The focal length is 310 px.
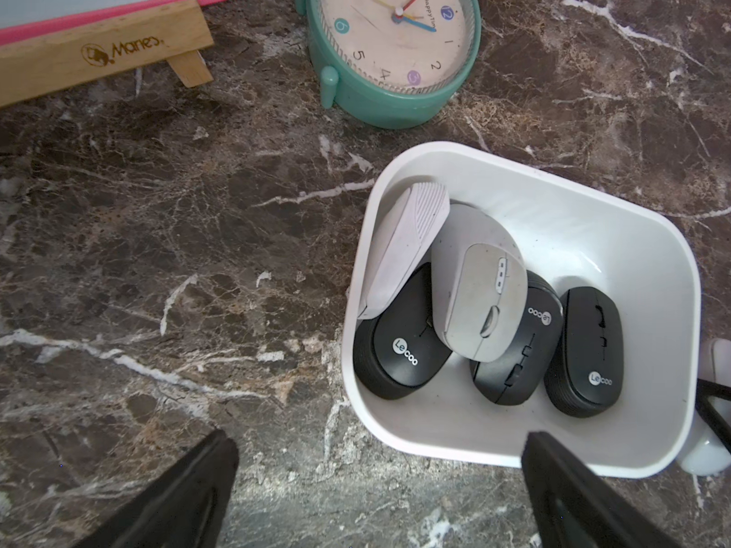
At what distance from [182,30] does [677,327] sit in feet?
1.173

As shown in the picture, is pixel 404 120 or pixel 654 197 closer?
pixel 404 120

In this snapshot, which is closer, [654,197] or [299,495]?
[299,495]

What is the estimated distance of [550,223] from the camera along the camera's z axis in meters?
0.234

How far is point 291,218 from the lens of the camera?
0.222 meters

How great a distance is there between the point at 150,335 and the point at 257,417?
8.3 centimetres

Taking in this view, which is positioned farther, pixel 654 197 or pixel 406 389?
pixel 654 197

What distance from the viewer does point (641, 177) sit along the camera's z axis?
28.4 cm

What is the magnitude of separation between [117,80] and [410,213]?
208 millimetres

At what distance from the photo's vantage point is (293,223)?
0.222m

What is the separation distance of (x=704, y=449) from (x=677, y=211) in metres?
0.202

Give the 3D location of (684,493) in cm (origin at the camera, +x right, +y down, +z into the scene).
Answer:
(29.5, 19.0, 27.0)

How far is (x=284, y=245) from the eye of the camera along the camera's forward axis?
22.0 centimetres

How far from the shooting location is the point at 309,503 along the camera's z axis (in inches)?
8.28

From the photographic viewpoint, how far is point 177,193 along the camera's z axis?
20.9cm

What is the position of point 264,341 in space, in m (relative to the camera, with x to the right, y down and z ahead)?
(-0.068, 0.043, 0.213)

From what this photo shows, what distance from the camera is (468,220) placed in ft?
0.664
